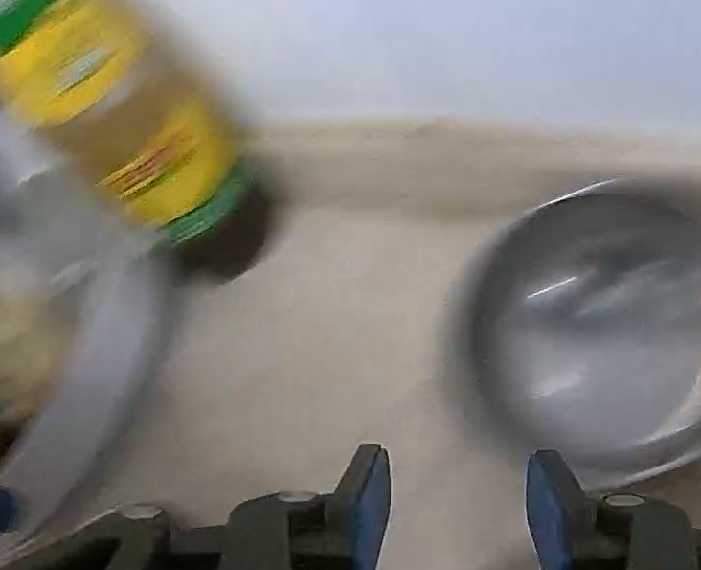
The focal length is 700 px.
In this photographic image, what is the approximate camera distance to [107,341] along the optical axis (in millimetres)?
346

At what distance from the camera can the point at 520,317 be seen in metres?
0.254

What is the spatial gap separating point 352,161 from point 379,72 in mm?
58

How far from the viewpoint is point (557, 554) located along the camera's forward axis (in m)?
0.094

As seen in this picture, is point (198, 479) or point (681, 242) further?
point (198, 479)

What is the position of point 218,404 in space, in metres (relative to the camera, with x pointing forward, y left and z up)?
(0.355, 0.067, -0.059)

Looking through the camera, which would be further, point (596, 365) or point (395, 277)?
point (395, 277)

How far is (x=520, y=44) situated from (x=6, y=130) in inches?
14.44

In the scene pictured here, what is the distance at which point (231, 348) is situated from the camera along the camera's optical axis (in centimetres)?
37.2

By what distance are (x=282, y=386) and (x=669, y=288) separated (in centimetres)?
18.5

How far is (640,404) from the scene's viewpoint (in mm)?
234

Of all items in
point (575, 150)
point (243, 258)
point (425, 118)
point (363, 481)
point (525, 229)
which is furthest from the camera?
point (243, 258)

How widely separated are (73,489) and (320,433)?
0.140m

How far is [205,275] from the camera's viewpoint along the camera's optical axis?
39.4 cm

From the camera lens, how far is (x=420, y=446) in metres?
0.288

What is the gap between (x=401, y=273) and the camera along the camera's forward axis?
0.344m

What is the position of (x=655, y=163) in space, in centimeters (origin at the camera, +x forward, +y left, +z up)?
(26.1, -11.8, 4.9)

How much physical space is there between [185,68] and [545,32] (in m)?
0.209

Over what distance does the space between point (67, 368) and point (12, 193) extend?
16.6cm

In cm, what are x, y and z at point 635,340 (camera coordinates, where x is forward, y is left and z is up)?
(24.1, -10.1, -2.0)

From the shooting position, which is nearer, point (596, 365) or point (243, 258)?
point (596, 365)

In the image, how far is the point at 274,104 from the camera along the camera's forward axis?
0.373m

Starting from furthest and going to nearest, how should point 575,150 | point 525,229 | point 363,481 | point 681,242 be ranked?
point 575,150 → point 525,229 → point 681,242 → point 363,481
